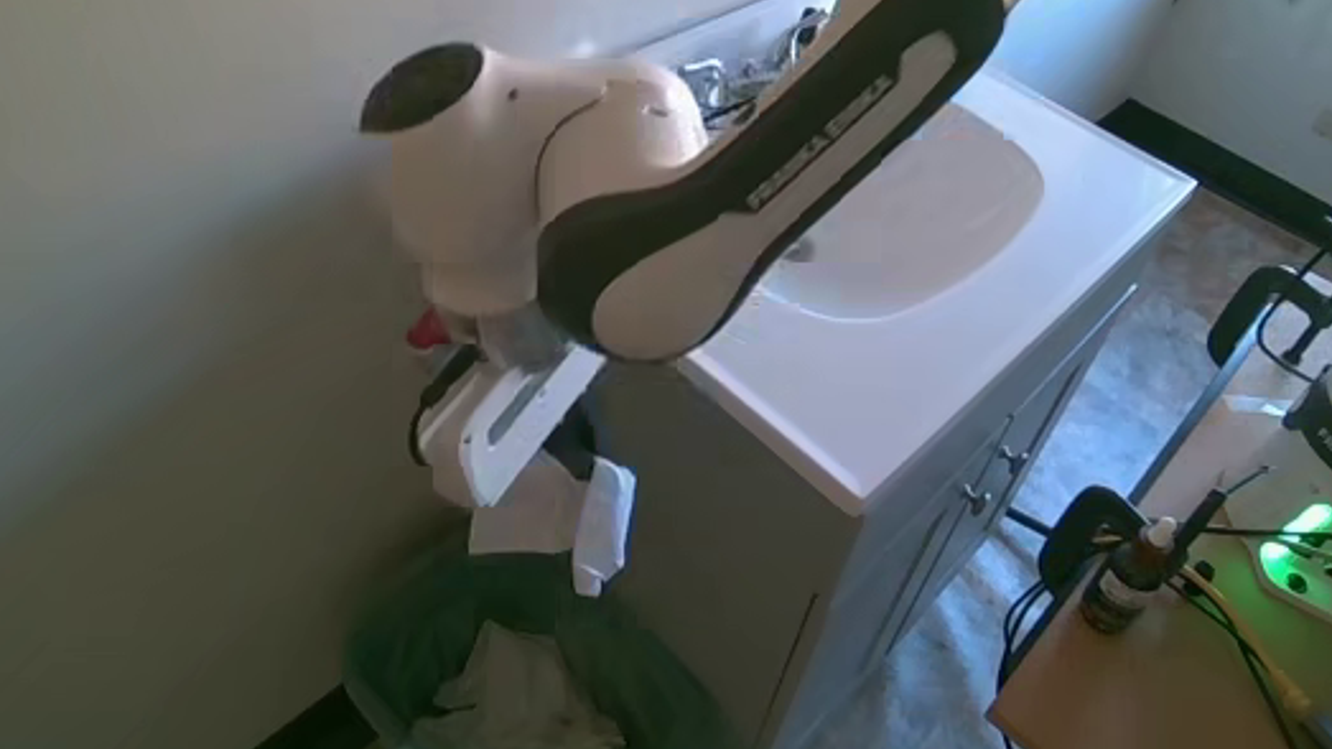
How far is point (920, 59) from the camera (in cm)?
44.7
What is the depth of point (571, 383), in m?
0.672
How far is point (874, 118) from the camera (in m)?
0.457
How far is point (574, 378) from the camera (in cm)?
67.3
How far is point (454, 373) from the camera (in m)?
0.591
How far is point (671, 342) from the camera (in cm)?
49.0
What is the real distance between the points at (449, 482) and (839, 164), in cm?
31.8
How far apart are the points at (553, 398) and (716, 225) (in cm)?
24.7
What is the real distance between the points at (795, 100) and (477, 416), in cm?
28.3
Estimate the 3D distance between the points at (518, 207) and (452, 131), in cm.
5.9
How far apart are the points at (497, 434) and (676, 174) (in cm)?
23.7
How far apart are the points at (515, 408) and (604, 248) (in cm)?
20.9
